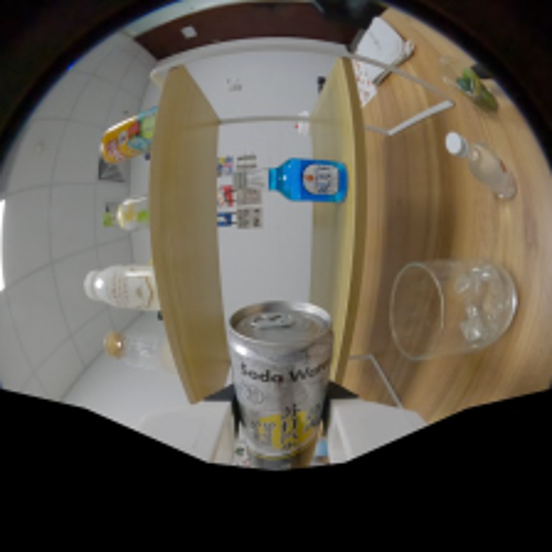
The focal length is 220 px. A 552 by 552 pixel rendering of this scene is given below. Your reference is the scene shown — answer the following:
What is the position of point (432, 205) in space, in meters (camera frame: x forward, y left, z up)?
(0.230, -0.219, 0.101)

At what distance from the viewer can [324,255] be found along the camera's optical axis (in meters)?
0.268

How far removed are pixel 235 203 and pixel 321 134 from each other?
1.788 m

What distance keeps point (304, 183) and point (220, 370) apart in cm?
32.3

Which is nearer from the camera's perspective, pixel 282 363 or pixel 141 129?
pixel 282 363

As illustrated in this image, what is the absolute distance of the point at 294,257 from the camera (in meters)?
2.064

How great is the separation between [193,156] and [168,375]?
5.100 feet

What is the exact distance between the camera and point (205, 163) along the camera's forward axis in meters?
0.262

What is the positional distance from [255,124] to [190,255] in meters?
2.018

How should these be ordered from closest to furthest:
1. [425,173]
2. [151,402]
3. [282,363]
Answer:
[282,363], [425,173], [151,402]

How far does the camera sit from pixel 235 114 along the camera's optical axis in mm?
1617

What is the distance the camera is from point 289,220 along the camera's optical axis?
1954mm

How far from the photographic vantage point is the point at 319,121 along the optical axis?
0.237 metres

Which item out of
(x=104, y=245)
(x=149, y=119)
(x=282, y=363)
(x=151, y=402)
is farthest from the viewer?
(x=104, y=245)

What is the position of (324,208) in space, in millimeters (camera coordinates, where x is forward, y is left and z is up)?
(256, -60, 87)

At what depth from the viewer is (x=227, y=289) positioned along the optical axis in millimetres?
2150

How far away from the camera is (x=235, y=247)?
6.631 ft

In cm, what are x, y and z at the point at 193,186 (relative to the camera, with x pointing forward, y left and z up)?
(22.8, 9.9, 11.0)

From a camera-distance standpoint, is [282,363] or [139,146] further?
[139,146]

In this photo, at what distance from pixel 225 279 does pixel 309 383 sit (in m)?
2.101

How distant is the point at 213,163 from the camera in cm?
29.6

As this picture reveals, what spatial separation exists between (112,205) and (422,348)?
2.405m

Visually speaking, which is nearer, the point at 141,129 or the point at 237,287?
the point at 141,129
